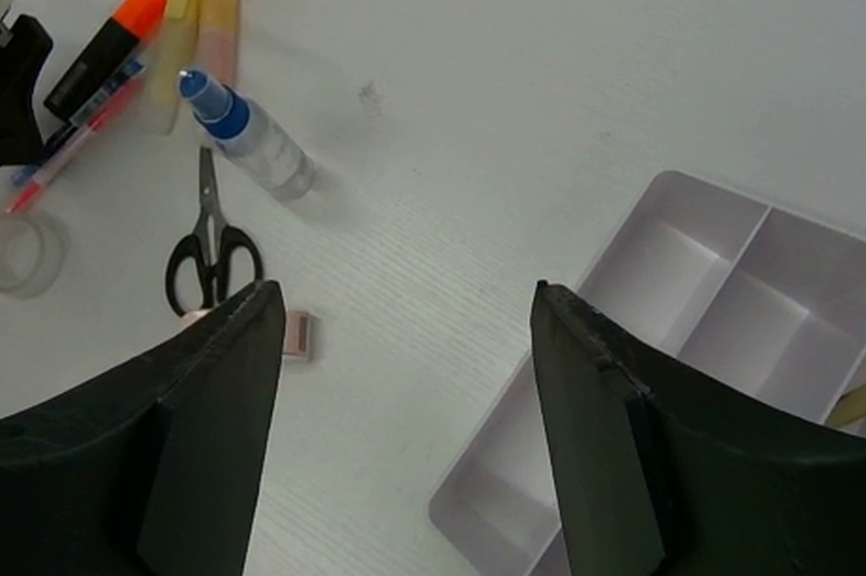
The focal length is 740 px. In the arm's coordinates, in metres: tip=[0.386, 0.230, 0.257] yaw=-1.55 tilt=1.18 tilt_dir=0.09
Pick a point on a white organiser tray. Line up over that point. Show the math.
White organiser tray: pixel (782, 306)
Where the gripper would land: (493, 387)
Gap right in the image ~ 0.146 m
Gap up in the image ~ 0.037 m
Image right, in the arm's axes = (cos(yaw), sin(yaw)) = (cos(-1.55), sin(-1.55)) = (0.021, -1.000)
Image up, in the arm's axes = (-sin(yaw), cos(yaw)) = (1.000, 0.021)
Move = gap right * image right + gap up * image up = 0.146 * (0.021, -1.000) + 0.037 * (1.000, 0.021) = (0.040, -0.145) m
New position = tip + move = (0.386, 0.230) + (0.040, -0.145) = (0.426, 0.085) m
Length of the move = sqrt(0.040**2 + (-0.145)**2) = 0.150 m
Lined up before the move (within 0.02 m)? 0.150 >= 0.02, so no
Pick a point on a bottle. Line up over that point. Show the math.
Bottle: pixel (248, 137)
Where the gripper would land: (493, 387)
Gap right in the image ~ -0.109 m
Gap up in the image ~ 0.113 m
Image right, in the arm's axes = (cos(yaw), sin(yaw)) = (cos(-1.55), sin(-1.55)) = (0.021, -1.000)
Image up, in the arm's axes = (-sin(yaw), cos(yaw)) = (1.000, 0.021)
Move = gap right * image right + gap up * image up = -0.109 * (0.021, -1.000) + 0.113 * (1.000, 0.021) = (0.111, 0.111) m
New position = tip + move = (0.386, 0.230) + (0.111, 0.111) = (0.497, 0.341) m
Length of the move = sqrt(0.111**2 + 0.111**2) = 0.157 m
Lined up before the move (within 0.02 m)? 0.157 >= 0.02, so no
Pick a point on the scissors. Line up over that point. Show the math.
Scissors: pixel (211, 250)
Where the gripper would land: (493, 387)
Gap right in the image ~ -0.163 m
Gap up in the image ~ 0.080 m
Image right, in the arm's axes = (cos(yaw), sin(yaw)) = (cos(-1.55), sin(-1.55)) = (0.021, -1.000)
Image up, in the arm's axes = (-sin(yaw), cos(yaw)) = (1.000, 0.021)
Move = gap right * image right + gap up * image up = -0.163 * (0.021, -1.000) + 0.080 * (1.000, 0.021) = (0.077, 0.165) m
New position = tip + move = (0.386, 0.230) + (0.077, 0.165) = (0.463, 0.395) m
Length of the move = sqrt(0.077**2 + 0.165**2) = 0.182 m
Lined up before the move (within 0.02 m)? 0.182 >= 0.02, so no
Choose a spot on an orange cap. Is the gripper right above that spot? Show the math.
Orange cap: pixel (139, 12)
Where the gripper would land: (493, 387)
Gap right in the image ~ -0.221 m
Gap up in the image ~ 0.240 m
Image right, in the arm's axes = (cos(yaw), sin(yaw)) = (cos(-1.55), sin(-1.55)) = (0.021, -1.000)
Image up, in the arm's axes = (-sin(yaw), cos(yaw)) = (1.000, 0.021)
Move = gap right * image right + gap up * image up = -0.221 * (0.021, -1.000) + 0.240 * (1.000, 0.021) = (0.235, 0.226) m
New position = tip + move = (0.386, 0.230) + (0.235, 0.226) = (0.621, 0.456) m
Length of the move = sqrt(0.235**2 + 0.226**2) = 0.326 m
Lined up (within 0.02 m)? 0.326 >= 0.02, so no
